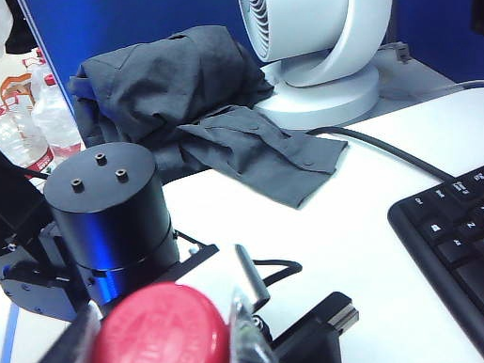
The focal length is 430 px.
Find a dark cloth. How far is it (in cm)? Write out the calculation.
Location: (177, 96)
Endpoints: (95, 56), (331, 172)
Apparent size = √((331 - 95)² + (172 - 56)²) = 263 px
Actual size ≈ 30.5 cm
Depth = focal length × actual size / apparent size = 430 × 30.5 / 263 = 49.9 cm
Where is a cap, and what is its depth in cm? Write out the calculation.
Location: (166, 328)
Endpoints: (101, 328), (227, 328)
Apparent size = 227 - 101 = 126 px
Actual size ≈ 2.7 cm
Depth = focal length × actual size / apparent size = 430 × 2.7 / 126 = 9.2 cm
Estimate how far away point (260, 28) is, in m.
0.547
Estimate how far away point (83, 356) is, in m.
0.080
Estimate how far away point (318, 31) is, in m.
0.522
